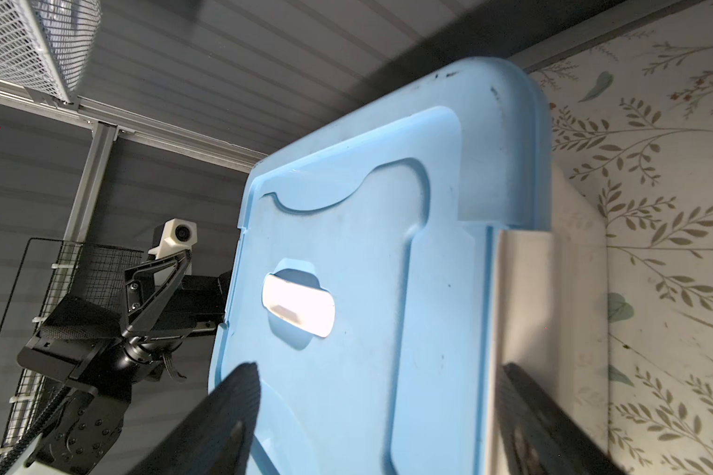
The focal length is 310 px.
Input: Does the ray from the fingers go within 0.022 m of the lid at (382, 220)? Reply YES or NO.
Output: YES
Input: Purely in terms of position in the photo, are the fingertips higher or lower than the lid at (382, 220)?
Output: lower
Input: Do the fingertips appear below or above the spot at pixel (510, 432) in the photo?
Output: above
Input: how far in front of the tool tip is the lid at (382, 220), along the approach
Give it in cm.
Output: 7.5 cm
